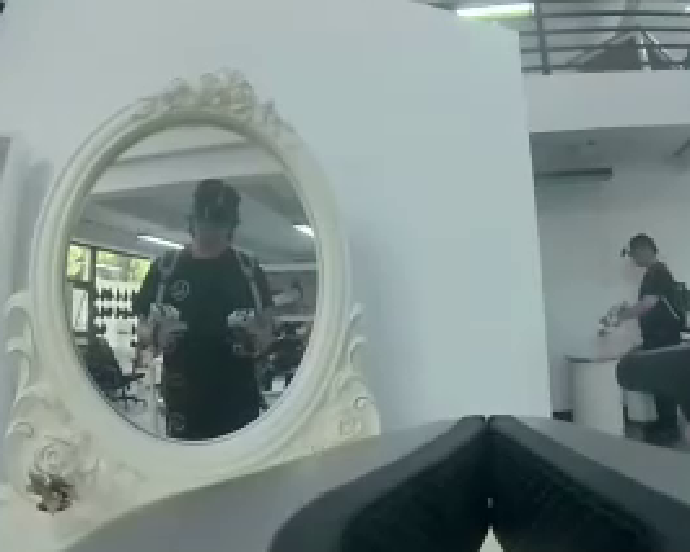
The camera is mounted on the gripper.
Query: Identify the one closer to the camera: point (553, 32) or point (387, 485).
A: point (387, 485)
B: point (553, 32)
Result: A
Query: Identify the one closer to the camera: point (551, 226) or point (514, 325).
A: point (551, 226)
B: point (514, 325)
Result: B
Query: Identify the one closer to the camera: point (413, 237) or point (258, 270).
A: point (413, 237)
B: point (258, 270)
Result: B
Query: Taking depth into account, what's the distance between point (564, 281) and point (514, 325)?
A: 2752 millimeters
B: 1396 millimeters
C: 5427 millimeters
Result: A
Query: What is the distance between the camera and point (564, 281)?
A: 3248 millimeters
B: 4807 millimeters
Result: A
